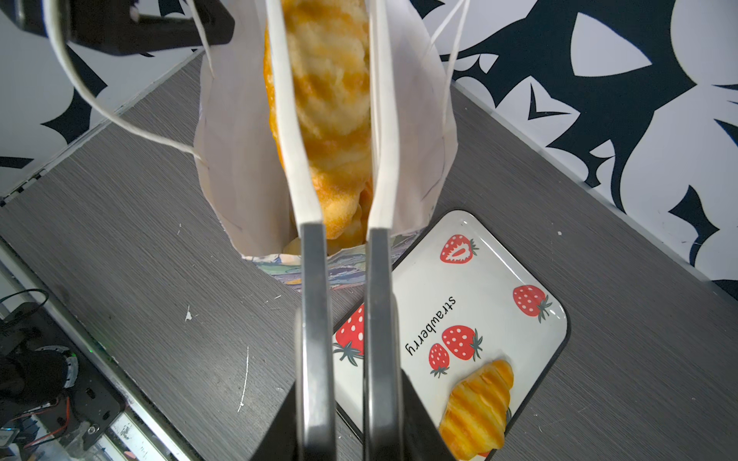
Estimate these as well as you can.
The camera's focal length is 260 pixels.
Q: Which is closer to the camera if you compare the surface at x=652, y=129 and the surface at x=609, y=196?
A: Looks like the surface at x=652, y=129.
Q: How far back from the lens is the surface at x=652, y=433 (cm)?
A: Maybe 39.4 cm.
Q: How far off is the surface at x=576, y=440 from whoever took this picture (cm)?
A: Estimated at 38.4 cm.
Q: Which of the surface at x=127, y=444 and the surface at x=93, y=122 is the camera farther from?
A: My answer is the surface at x=93, y=122.
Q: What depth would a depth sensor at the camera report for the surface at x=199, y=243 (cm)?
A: The depth is 40.4 cm.
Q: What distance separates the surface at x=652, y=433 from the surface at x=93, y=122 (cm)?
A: Roughly 104.9 cm.
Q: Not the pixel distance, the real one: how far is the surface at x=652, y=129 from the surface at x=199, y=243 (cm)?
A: ~69.1 cm
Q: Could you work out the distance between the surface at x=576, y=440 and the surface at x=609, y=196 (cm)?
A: Around 38.5 cm.
